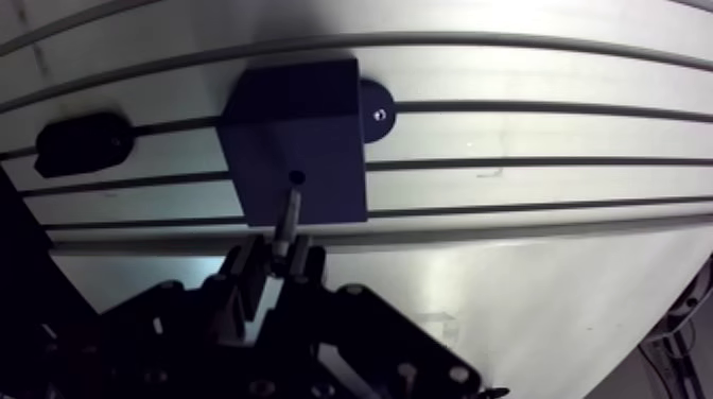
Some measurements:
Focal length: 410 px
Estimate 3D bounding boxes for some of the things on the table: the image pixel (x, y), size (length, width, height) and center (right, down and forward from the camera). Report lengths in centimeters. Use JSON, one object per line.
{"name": "black plastic part", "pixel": [93, 142], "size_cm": [9.8, 3.9, 3.1], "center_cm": [-22.0, -4.4, 26.7]}

